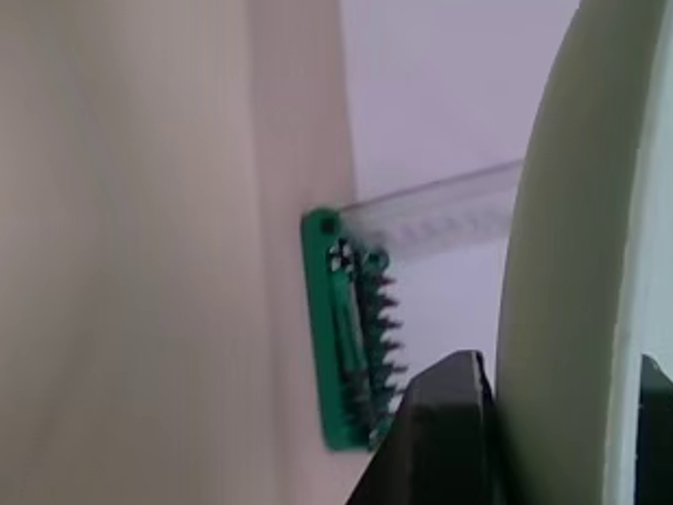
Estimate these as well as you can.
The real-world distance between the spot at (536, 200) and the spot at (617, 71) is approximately 0.013 m.
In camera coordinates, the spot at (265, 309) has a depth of 0.482 m.
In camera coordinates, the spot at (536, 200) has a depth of 0.077 m.
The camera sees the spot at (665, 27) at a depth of 0.071 m.
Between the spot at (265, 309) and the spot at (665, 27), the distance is 0.419 m.
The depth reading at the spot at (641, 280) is 0.064 m.
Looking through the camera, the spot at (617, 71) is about 0.073 m away.
